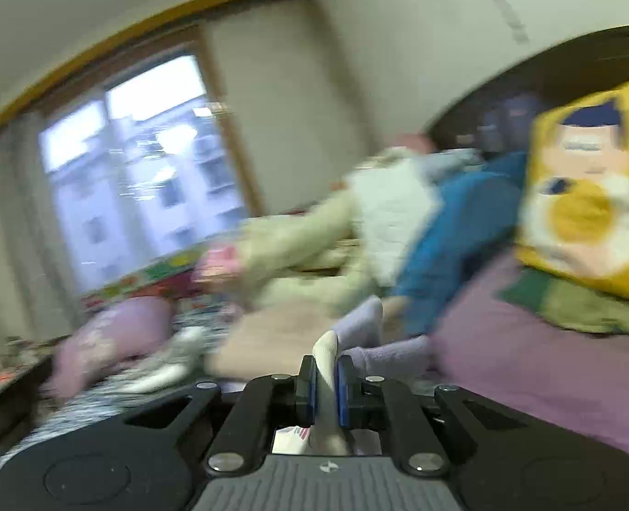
Input: Give the depth of pixel <119, 41> relative to the camera. A rough figure will do.
Output: 159 cm.
Input: Give the depth of pixel <402, 189> relative to the camera. A rough figure will do.
Output: 82 cm.
Input: Give the depth of the yellow cartoon pillow at <605, 188> relative to the camera. A rough figure will do.
Output: 34 cm.
Input: Give the depth of the purple blanket at <559, 376> relative to the camera. A rough figure will do.
Output: 33 cm.
